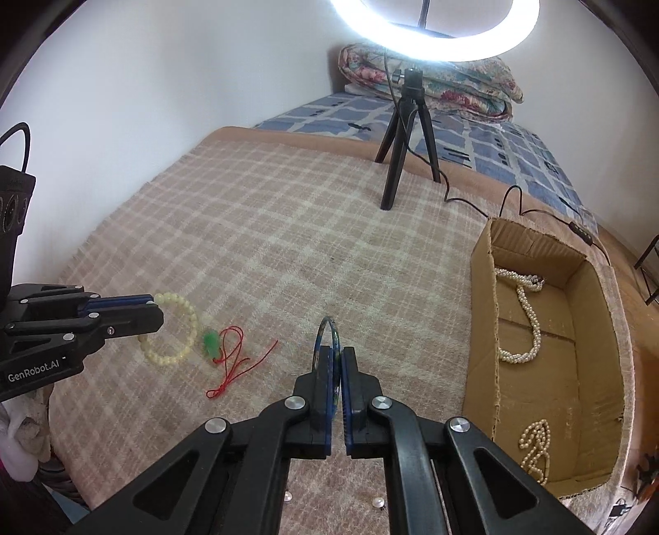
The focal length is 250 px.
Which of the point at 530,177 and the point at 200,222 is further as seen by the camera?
the point at 530,177

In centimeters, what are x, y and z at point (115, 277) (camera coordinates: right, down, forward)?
(-30.2, -1.2, 26.0)

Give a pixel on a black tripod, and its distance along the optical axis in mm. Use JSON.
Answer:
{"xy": [404, 144], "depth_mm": 289}

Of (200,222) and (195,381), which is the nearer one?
(195,381)

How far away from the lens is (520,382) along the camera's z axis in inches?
6.82

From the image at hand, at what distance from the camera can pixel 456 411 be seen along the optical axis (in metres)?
0.171

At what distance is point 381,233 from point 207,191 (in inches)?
11.34

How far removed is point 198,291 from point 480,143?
2.625 ft

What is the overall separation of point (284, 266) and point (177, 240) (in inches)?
6.62

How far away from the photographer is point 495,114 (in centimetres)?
66.5

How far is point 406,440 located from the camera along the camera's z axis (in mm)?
59

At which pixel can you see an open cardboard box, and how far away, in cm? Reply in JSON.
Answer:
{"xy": [490, 329], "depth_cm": 15.8}

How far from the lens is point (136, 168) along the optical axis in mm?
376

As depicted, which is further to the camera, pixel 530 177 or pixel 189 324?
pixel 530 177

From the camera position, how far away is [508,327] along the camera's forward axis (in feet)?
0.682

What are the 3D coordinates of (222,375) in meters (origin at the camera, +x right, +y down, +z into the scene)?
(-0.095, 0.077, 0.195)

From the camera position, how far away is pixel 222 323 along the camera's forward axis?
0.225 metres

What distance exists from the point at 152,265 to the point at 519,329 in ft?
1.432

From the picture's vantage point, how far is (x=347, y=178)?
369mm

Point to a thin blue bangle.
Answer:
[328,333]
